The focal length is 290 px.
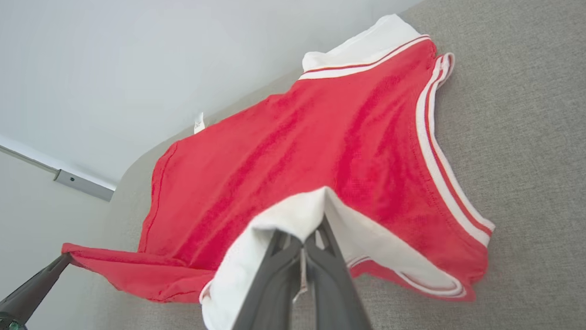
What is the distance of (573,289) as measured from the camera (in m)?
0.13

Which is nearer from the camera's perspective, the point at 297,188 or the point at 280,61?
the point at 297,188

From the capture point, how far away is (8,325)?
0.26 meters

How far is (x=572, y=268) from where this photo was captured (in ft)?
0.45

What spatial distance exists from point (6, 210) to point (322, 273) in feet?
3.59

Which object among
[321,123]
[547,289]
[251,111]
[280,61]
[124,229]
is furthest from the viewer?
[280,61]

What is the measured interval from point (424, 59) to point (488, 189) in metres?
0.14

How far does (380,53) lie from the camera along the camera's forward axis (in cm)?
30.8

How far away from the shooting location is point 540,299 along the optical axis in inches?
5.56

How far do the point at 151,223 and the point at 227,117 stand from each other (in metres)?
0.19

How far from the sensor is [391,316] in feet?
0.60

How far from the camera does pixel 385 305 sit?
0.615 feet

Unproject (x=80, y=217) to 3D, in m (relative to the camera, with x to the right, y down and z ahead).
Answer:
(-0.680, 0.169, 0.939)

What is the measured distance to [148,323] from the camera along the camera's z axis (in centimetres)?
33.8

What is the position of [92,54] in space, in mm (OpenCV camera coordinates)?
(-406, -223, 610)

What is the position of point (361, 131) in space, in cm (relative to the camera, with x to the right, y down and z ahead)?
(6.1, -3.0, 25.9)

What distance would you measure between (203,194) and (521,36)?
0.36 metres

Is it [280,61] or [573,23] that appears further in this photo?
[280,61]

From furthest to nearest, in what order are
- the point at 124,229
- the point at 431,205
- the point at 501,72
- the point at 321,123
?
the point at 124,229
the point at 321,123
the point at 501,72
the point at 431,205

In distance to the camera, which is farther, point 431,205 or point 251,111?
point 251,111

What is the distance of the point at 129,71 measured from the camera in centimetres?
63.9

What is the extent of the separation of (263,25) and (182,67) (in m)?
0.20

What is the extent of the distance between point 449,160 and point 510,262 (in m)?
0.08
